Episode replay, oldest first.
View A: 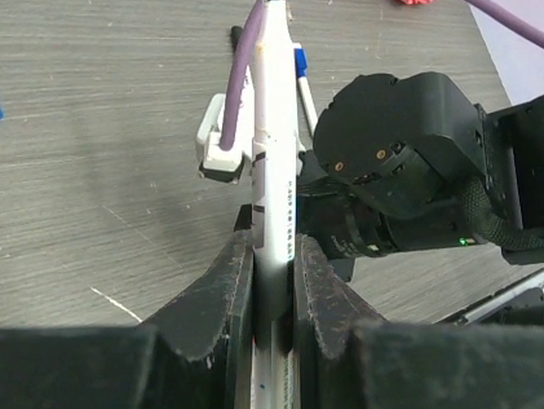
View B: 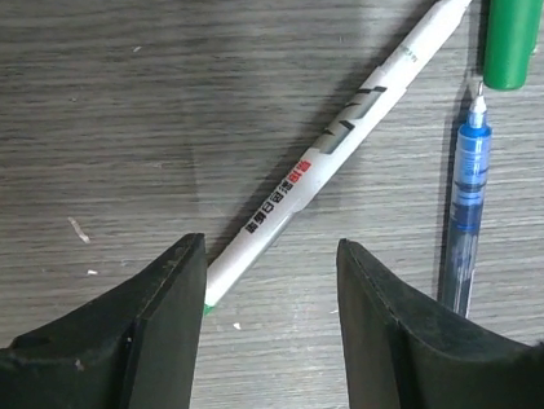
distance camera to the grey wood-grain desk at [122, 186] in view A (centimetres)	39.3
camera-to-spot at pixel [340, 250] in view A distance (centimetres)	32.1
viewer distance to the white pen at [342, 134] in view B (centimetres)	13.7
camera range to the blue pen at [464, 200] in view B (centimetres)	15.4
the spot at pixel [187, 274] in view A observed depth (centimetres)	40.1
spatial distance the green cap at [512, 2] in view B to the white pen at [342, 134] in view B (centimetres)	5.2
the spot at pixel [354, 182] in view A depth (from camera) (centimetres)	22.8
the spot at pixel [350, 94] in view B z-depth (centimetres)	14.0
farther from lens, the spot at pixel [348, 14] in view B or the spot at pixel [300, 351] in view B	spot at pixel [300, 351] in view B
